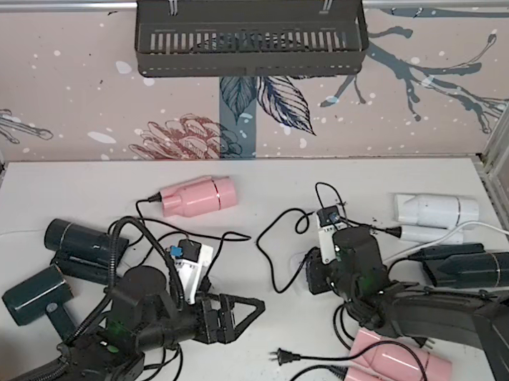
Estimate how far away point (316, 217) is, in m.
0.884
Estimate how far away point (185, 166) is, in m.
1.273
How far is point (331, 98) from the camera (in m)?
1.157
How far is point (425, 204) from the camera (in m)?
1.064
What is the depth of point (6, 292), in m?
0.944
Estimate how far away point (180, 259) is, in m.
0.754
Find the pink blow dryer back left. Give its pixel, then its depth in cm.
(193, 198), 108.8 cm
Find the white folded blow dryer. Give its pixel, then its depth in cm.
(424, 217), 106.4 cm
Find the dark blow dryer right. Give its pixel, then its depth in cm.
(477, 267), 96.8 cm
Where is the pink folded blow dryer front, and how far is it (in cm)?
(397, 376), 86.2 cm
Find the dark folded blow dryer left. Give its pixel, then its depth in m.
(90, 254), 1.012 m
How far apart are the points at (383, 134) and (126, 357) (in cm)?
84.4
